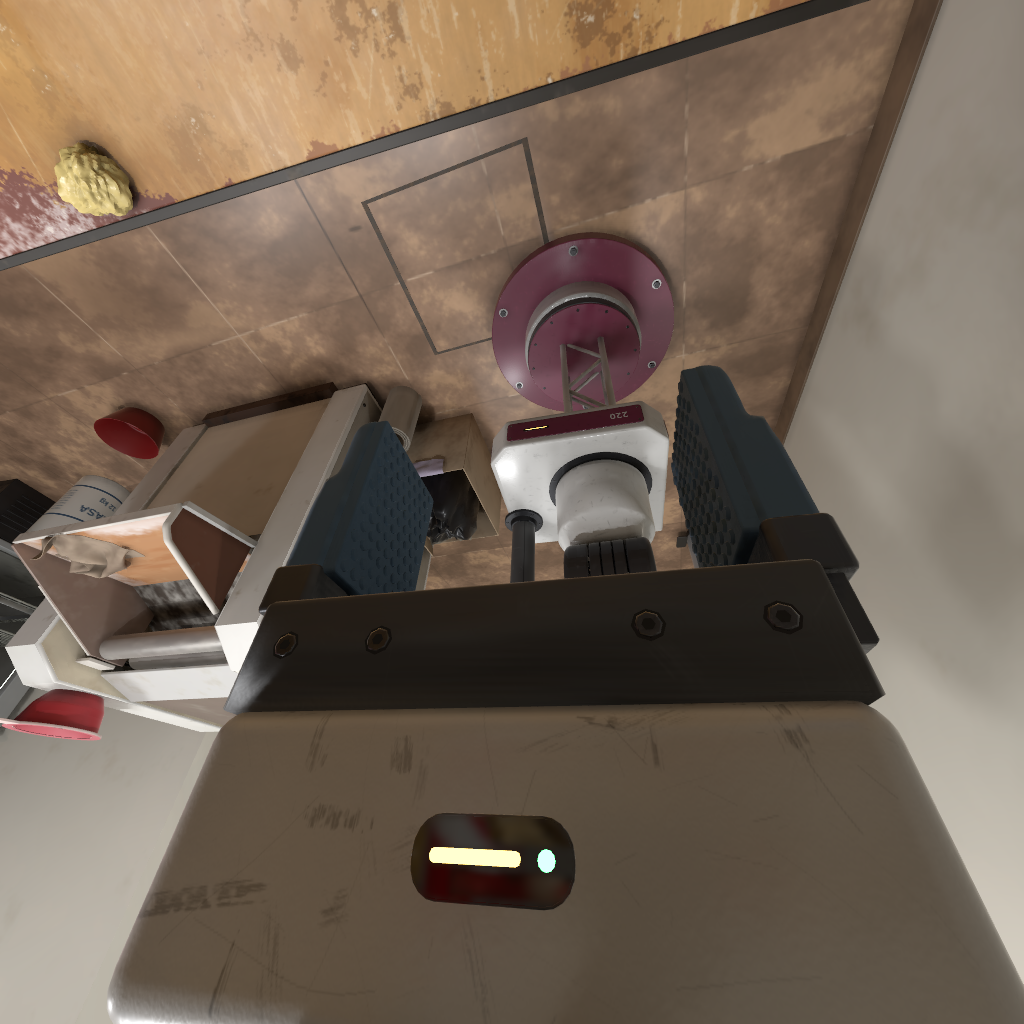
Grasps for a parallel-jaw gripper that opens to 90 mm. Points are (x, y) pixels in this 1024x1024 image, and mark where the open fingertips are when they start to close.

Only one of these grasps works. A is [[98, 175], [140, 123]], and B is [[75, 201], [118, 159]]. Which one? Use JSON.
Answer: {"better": "B", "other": "finger_hits_object"}

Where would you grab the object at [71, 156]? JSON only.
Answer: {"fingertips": [[56, 129], [136, 225]]}

